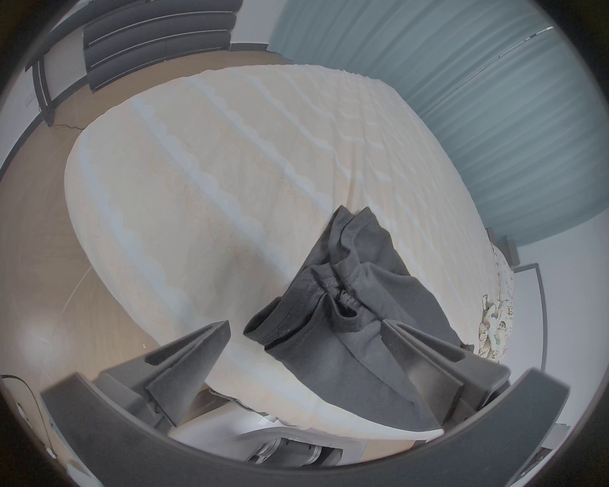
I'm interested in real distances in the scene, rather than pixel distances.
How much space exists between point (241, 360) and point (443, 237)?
0.434 metres

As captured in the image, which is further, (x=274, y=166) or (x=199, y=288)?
(x=274, y=166)

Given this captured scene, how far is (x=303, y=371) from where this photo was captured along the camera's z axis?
114 mm

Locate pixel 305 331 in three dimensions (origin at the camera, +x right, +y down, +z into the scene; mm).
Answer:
(2, 68, 119)

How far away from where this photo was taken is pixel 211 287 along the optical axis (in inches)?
4.11

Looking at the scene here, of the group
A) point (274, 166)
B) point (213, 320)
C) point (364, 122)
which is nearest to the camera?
point (213, 320)

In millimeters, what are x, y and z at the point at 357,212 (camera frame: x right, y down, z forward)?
(64, -36, 189)

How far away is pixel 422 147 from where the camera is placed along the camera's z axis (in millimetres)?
467

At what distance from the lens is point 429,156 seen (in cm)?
46.8

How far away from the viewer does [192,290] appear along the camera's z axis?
9.8 centimetres

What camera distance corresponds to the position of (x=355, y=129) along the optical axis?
25.4 cm

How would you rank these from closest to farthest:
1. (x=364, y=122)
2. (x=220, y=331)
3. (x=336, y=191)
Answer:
(x=220, y=331), (x=336, y=191), (x=364, y=122)

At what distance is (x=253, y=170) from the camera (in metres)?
0.144

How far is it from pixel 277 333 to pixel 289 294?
3.0 centimetres

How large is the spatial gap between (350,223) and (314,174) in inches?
2.74

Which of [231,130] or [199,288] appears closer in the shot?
[199,288]

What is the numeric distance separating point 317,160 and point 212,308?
18.7cm

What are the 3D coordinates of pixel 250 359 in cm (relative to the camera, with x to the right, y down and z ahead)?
(-3.9, 8.5, 10.3)

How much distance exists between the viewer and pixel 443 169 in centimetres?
54.2

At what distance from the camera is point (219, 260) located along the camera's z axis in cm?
11.2

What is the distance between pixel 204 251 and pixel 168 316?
0.171 feet

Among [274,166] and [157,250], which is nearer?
[157,250]

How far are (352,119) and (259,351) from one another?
1.250 ft
